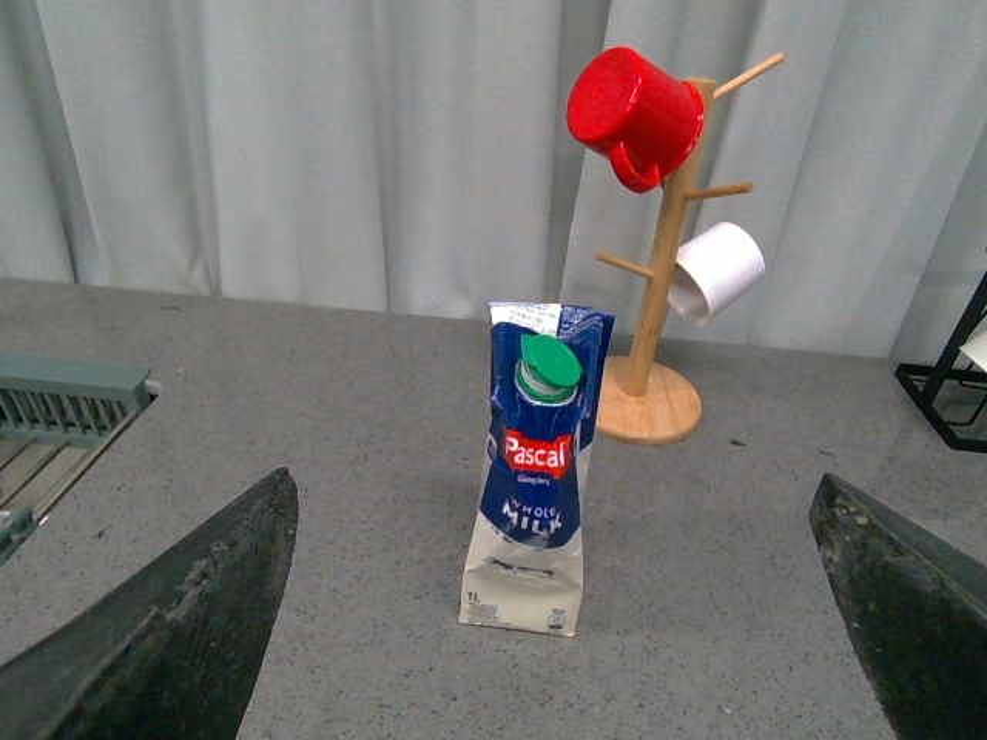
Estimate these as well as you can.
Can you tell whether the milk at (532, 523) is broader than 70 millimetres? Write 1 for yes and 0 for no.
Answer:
0
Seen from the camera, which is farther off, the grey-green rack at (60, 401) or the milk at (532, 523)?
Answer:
The grey-green rack
